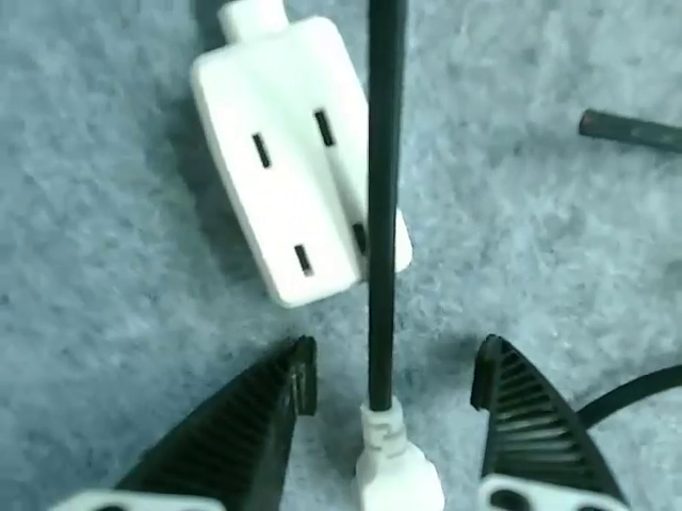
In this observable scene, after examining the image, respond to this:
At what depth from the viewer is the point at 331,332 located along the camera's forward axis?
11.8 centimetres

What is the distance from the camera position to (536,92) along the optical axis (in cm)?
10.3

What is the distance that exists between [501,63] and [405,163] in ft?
0.092

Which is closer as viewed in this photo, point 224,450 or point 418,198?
point 224,450

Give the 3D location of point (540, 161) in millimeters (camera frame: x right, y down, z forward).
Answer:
(42, -21, 108)

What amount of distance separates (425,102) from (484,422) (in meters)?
0.086

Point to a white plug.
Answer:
(396,480)

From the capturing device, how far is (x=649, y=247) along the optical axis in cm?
11.7

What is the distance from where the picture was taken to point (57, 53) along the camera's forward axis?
0.093 metres

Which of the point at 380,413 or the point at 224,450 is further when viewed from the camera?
the point at 380,413

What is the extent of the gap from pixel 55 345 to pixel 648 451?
16.2 centimetres

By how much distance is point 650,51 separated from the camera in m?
0.102

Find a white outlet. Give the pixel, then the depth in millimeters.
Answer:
(269,208), 87 millimeters

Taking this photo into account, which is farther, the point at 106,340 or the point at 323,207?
the point at 106,340

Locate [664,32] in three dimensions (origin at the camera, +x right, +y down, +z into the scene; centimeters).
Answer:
(6.6, -4.7, 10.1)

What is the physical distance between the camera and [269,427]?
3.58 inches

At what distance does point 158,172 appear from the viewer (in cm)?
10.2

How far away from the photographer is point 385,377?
0.320ft

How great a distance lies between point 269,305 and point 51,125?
58 mm
